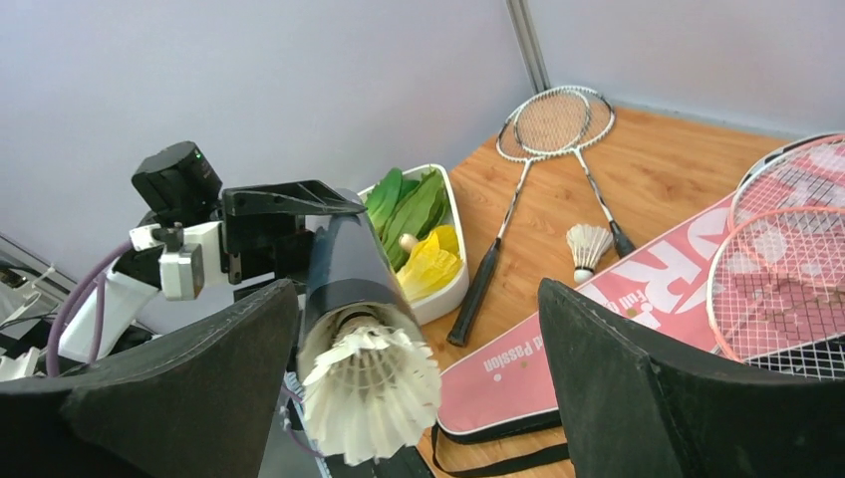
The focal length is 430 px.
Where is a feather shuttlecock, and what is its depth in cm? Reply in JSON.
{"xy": [371, 383], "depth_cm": 20.8}
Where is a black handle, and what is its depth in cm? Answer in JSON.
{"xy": [458, 336], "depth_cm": 64.2}
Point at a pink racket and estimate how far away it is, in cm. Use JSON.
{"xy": [775, 284], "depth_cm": 47.7}
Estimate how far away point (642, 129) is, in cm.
78.8
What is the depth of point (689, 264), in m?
0.54
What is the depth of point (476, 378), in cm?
57.2
